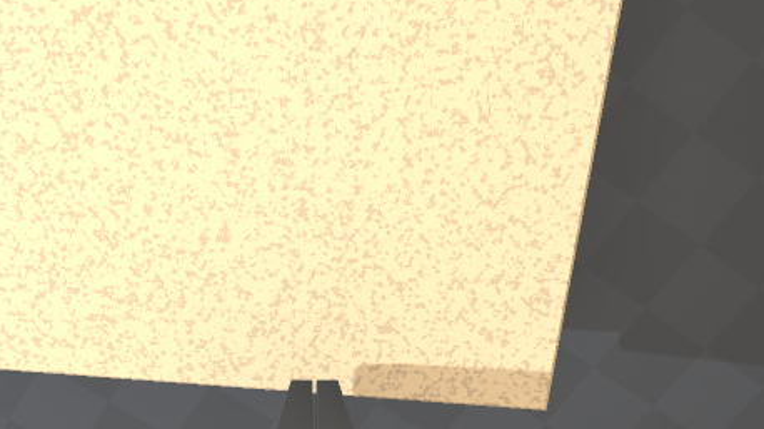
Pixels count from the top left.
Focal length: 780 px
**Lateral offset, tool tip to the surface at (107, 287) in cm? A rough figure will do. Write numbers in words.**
left: four centimetres

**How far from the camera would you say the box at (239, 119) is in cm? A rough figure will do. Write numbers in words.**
fifteen centimetres

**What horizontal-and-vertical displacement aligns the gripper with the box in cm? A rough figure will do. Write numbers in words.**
left: one centimetre / up: six centimetres

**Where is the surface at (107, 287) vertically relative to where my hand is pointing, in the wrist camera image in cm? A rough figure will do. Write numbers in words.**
up: two centimetres

